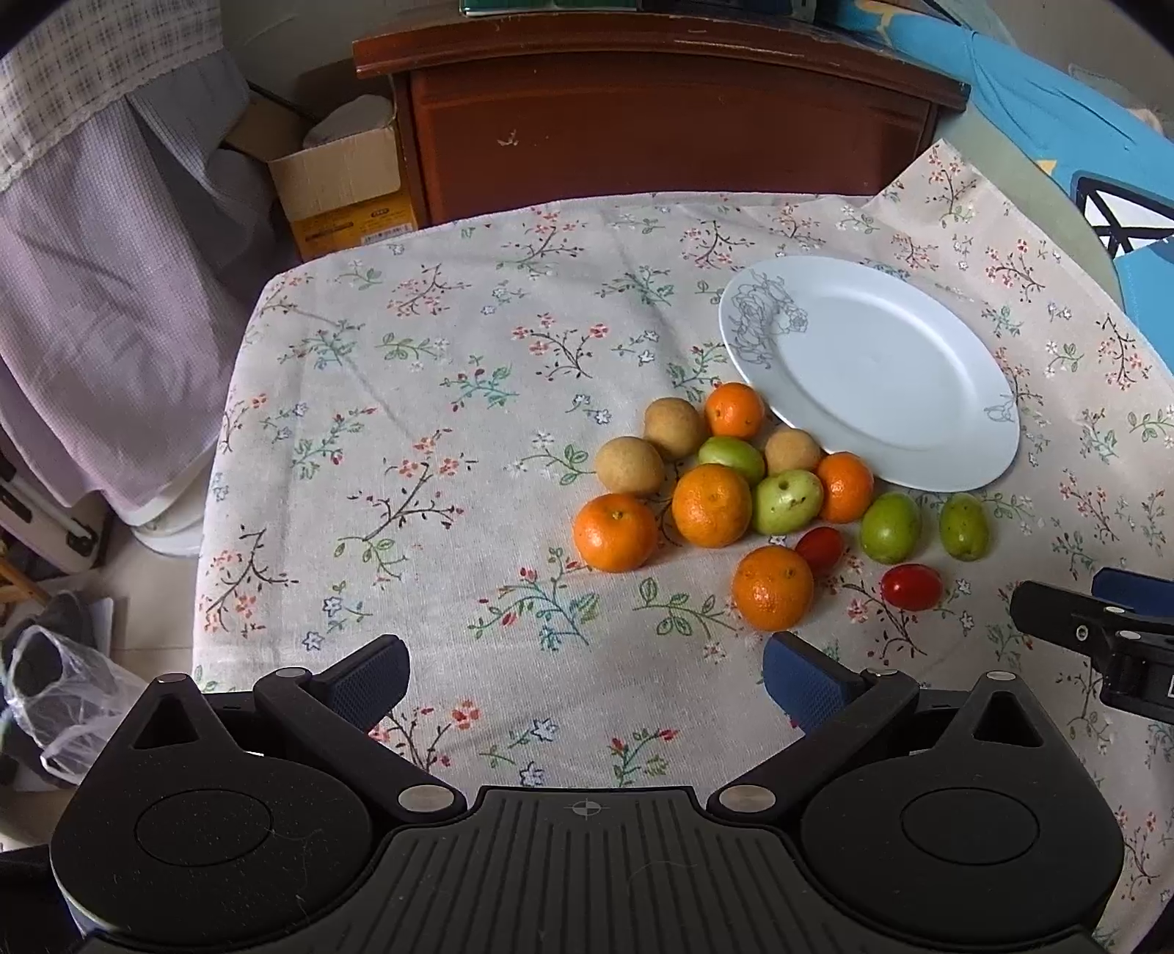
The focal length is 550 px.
For the white plate and the green fruit at (890, 528), which is farther from the camera?
A) the white plate
B) the green fruit
=> A
the orange at (711, 498) how wide
A) 1.3 inches
B) 2.4 inches
=> A
Between the flowered cloth and the orange at (711, 498), which is nearer the lens?
A) the orange
B) the flowered cloth
=> A
